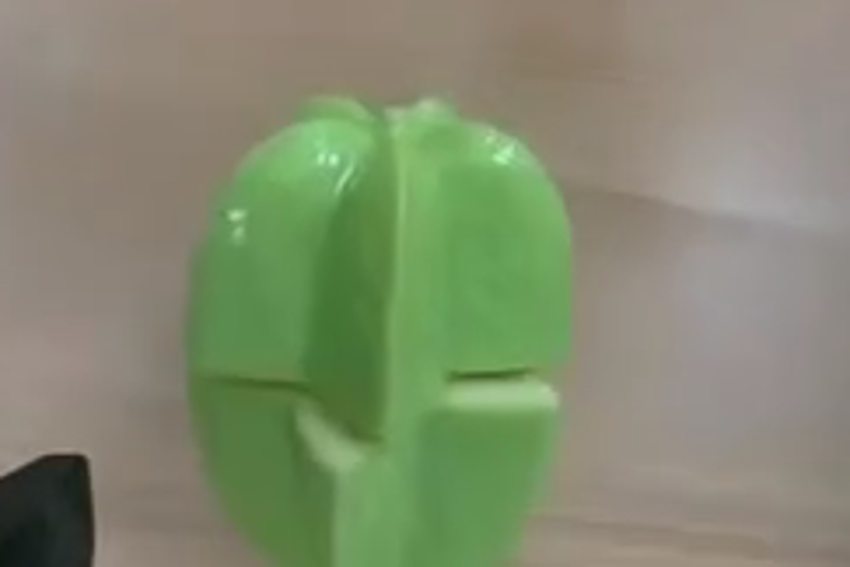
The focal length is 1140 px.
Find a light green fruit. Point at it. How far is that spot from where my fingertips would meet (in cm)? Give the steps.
Where the fingertips would meet: pixel (514, 517), depth ≈ 11.0 cm
Light green fruit: pixel (376, 355), depth ≈ 13.6 cm
Ahead = object depth - fingertip depth = 13.6 - 11.0 = 2.6 cm
Right of the fingertips ≈ -1.4 cm
Down from the fingertips ≈ -1.5 cm
Distance = sqrt(ahead^2 + right^2 + down^2) = sqrt(2.6^2 + (-1.4)^2 + (-1.5)^2) = 3.3 cm
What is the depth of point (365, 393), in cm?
13.7
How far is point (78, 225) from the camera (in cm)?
16.8
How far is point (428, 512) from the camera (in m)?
0.15
